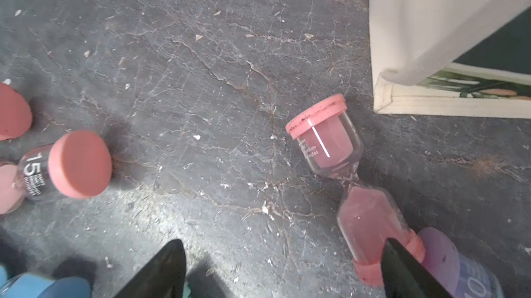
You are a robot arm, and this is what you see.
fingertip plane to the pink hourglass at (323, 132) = 7 cm
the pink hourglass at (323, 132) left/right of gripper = Right
